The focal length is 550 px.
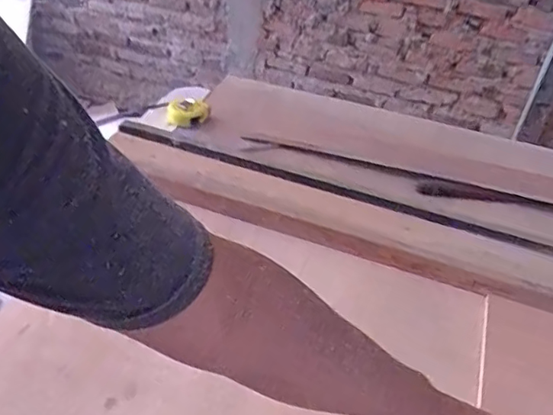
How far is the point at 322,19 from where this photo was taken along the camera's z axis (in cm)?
156.3

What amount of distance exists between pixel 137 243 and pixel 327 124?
0.71 m

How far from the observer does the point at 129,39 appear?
1814 mm

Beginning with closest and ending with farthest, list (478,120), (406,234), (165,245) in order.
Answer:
1. (165,245)
2. (406,234)
3. (478,120)

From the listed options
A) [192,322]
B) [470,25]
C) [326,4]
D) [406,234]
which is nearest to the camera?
[192,322]

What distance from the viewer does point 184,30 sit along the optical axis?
1755 millimetres

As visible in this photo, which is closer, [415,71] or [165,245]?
[165,245]

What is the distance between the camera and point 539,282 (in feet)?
2.32

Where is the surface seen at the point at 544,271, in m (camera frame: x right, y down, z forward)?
(0.352, 0.084, 0.721)

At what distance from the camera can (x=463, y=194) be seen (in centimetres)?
85.4

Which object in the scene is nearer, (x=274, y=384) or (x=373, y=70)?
(x=274, y=384)

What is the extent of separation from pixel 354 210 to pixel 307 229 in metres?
0.07

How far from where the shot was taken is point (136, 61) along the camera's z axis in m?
1.84

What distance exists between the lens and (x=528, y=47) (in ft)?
4.59

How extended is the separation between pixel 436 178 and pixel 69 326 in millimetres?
574

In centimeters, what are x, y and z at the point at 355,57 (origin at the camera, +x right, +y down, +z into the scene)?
(23.2, -44.3, 162.3)

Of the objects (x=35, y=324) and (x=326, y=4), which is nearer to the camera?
(x=35, y=324)

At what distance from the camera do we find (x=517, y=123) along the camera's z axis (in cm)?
165.0

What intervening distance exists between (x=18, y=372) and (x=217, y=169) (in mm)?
394

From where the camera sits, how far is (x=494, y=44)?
4.595ft

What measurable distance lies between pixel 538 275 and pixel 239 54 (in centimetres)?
125.9

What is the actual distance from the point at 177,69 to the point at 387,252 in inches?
50.95

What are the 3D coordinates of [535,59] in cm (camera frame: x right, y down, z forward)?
(67.7, -38.9, 144.0)
